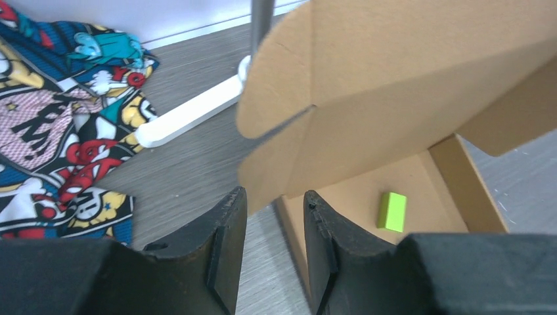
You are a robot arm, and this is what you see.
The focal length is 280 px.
Q: Once the photo is flipped left to right, which side of the frame holds the white bar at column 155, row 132, right or left?
A: right
Q: If I put my fingers on the right side of the small green block at column 393, row 200, from the camera's view, are they between the small green block at column 393, row 200 and the white bar?
A: no
Q: Rotating the picture 90 degrees counterclockwise, which would sit farther left, the white bar or the small green block at column 393, row 200?
A: the white bar
